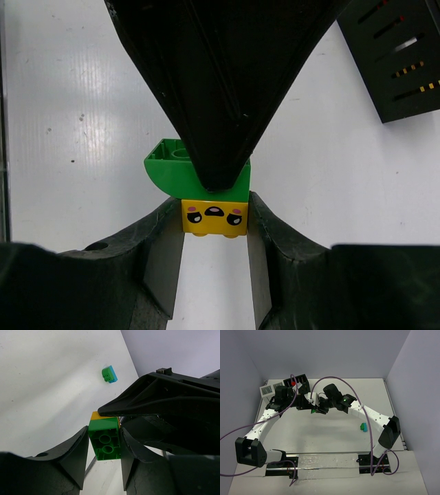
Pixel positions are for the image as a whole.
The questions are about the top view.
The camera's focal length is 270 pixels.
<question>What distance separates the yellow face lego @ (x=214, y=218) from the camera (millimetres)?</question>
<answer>132</answer>
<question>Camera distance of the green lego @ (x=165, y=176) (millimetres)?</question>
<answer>122</answer>
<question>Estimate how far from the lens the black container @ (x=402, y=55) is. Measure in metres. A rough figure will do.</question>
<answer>0.35</answer>
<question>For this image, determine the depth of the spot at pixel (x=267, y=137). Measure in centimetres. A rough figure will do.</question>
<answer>39</answer>
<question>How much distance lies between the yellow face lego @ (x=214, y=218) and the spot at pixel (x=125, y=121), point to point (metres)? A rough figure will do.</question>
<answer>0.27</answer>
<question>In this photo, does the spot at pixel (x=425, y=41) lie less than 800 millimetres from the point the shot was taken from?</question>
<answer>Yes.</answer>
